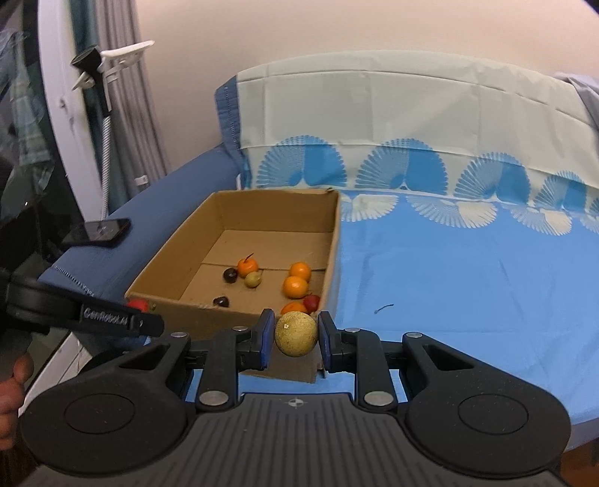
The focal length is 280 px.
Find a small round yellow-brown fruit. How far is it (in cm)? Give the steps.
Pixel: (296, 330)
Opposite edges: (296, 311), (296, 357)
Size in the image = 357 − 311 = 46 px
Physical size ≈ 2.2 cm
Depth = focal length × physical size ÷ size in the image = 280 × 2.2 ÷ 46 = 13.4 cm
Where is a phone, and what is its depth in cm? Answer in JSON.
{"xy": [107, 232], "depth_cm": 43.1}
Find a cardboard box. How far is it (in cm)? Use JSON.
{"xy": [281, 227], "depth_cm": 63.6}
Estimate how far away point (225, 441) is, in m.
0.04
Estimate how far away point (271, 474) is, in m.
0.04
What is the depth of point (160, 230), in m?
0.52
